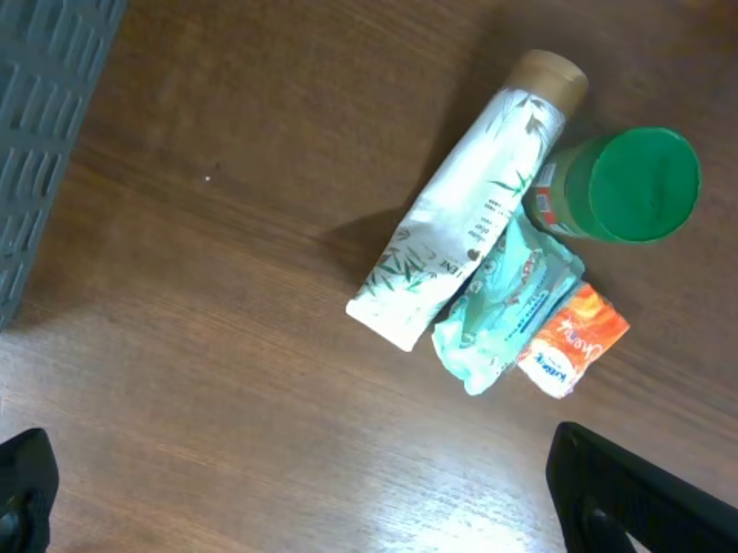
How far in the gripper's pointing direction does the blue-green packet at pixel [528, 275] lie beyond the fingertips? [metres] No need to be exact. 0.23 m
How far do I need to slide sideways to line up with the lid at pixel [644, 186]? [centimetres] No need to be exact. 19 cm to the right
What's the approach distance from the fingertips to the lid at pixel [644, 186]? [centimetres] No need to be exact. 20 cm
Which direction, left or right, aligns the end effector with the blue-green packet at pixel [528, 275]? Right
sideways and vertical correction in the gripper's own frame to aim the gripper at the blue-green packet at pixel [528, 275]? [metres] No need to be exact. 0.15 m to the right and 0.07 m down
